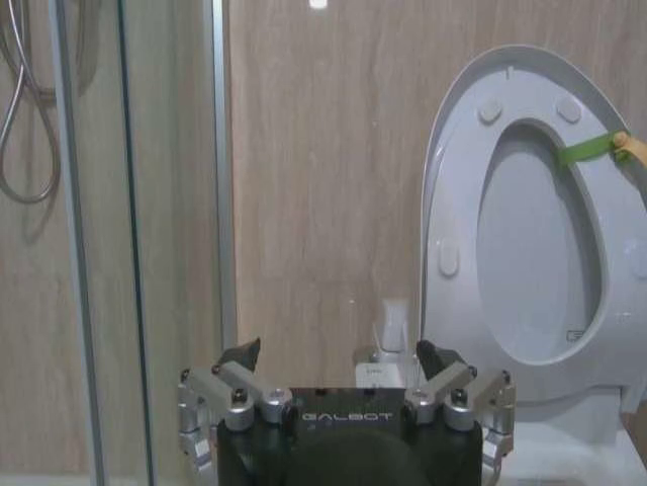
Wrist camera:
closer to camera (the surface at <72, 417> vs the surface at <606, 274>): The surface at <606, 274>.
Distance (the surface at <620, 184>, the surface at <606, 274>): 4.5in.
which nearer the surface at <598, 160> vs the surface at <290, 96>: The surface at <598, 160>.
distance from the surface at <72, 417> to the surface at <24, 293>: 11.4in.
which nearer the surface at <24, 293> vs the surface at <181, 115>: The surface at <181, 115>.
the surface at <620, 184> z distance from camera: 20.7in.
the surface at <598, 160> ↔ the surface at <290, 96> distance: 24.3in.
